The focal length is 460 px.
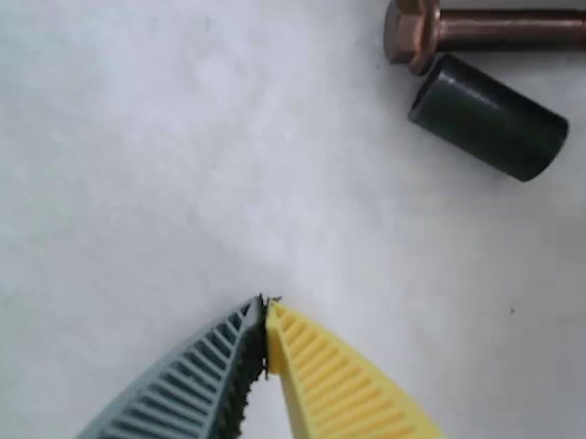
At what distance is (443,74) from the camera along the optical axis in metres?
0.113

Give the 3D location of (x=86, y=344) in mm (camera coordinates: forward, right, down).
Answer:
(137, -61, 37)

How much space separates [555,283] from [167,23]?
5.18 inches

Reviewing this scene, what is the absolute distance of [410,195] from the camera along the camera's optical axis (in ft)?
0.434

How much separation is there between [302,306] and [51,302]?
2.92 inches

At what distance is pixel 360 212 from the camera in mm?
133

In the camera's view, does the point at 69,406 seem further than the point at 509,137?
Yes

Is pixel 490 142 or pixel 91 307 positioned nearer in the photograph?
pixel 490 142

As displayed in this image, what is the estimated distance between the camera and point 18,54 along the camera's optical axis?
13.3 centimetres

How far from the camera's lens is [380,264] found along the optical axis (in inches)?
5.26

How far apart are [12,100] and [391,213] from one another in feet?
0.370

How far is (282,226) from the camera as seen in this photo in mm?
134

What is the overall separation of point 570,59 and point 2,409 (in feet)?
0.633

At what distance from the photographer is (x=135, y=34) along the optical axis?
13.2cm

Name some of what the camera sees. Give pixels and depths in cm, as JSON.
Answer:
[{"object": "bolt", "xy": [497, 29], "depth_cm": 11.7}, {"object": "sleeve", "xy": [488, 117], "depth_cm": 11.4}]

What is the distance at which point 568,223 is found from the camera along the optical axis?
0.432ft

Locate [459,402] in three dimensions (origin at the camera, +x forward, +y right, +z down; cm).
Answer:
(13.5, 4.9, 5.3)
